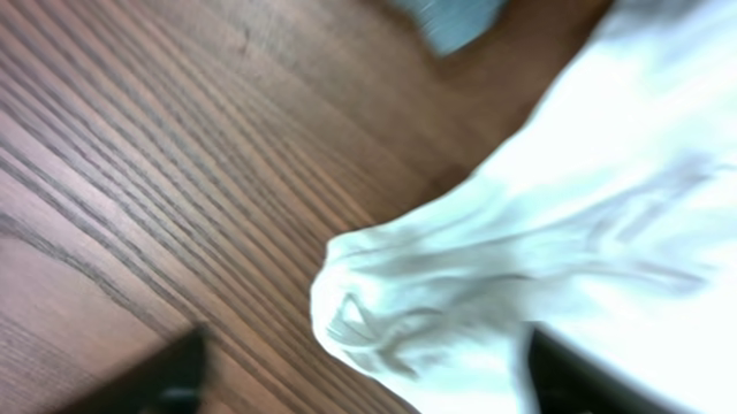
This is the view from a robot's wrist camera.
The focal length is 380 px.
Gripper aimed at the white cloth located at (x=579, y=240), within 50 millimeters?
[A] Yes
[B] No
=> [B] No
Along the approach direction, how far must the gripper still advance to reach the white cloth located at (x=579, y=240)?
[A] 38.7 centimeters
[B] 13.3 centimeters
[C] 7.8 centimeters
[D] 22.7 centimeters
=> [C] 7.8 centimeters
